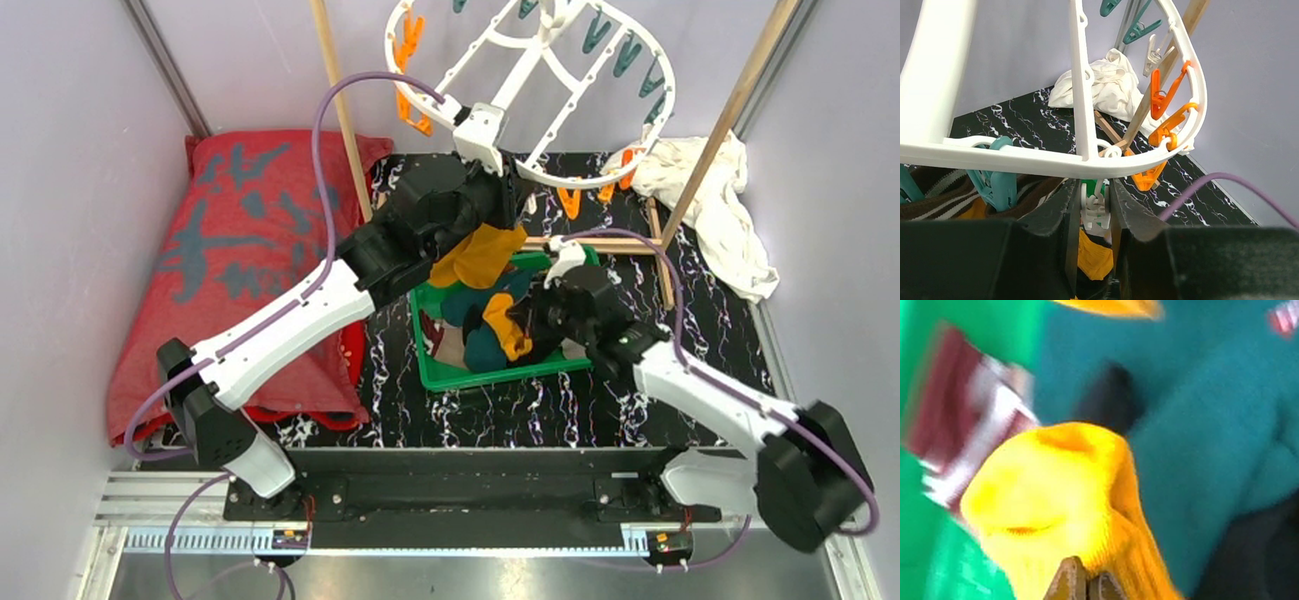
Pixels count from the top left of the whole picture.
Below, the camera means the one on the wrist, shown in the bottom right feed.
(1) In three-dimensional space, how far apart are the teal sock seen at (1258, 393) and the surface at (909, 599)?
Solution: 206 millimeters
(2) Estimate the distance from the camera to the surface at (909, 599).
Solution: 301 millimeters
(3) Verify: the surface at (1147, 594) has smaller depth from the camera than the surface at (1290, 500). Return a boolean.
Solution: true
